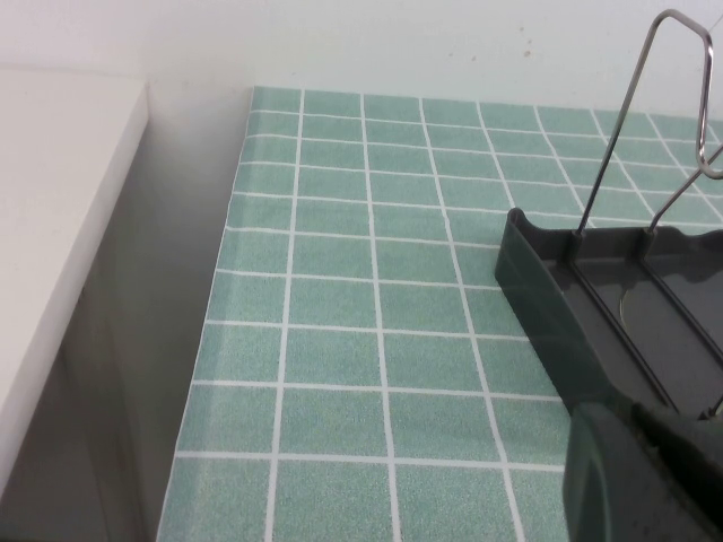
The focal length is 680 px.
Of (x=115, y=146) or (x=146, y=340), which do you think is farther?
(x=146, y=340)

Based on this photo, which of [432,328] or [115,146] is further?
[115,146]

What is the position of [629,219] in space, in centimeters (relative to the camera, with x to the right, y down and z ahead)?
(19.4, -4.3, 48.9)

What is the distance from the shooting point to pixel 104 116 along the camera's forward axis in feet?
1.831

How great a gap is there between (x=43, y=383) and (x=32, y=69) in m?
0.360

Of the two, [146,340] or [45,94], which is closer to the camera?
[45,94]

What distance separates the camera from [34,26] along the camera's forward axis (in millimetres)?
587

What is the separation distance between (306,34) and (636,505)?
1.879 ft

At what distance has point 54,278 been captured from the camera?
401mm

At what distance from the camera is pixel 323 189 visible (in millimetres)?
494

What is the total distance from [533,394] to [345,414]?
0.323 feet

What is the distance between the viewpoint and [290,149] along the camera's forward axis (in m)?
0.538

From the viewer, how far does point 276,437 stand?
0.315 metres

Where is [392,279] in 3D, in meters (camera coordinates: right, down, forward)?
(0.021, 0.000, 0.415)

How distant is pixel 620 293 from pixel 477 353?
0.396ft

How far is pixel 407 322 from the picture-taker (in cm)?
38.5

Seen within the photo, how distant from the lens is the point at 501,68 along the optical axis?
2.017 feet

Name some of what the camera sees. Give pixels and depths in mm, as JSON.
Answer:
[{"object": "white cabinet", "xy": [55, 216], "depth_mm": 447}]
